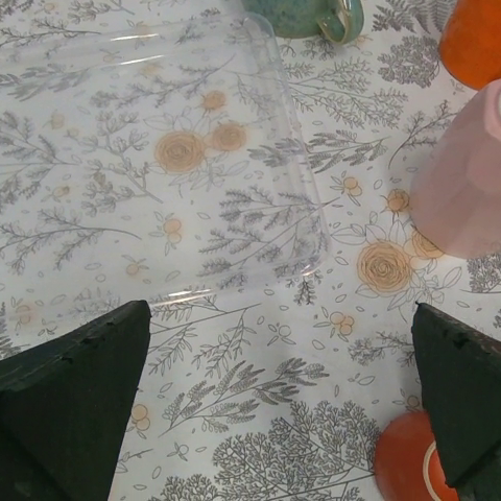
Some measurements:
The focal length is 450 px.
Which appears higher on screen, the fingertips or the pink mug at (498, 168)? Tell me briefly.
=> The pink mug at (498, 168) is higher in the picture.
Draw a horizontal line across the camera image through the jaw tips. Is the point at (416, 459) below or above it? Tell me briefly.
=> In the camera image, the point at (416, 459) is below the jaw tips.
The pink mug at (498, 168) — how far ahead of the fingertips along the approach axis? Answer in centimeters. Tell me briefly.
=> Looks like 11.0 centimetres.
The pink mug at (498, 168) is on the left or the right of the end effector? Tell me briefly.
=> right
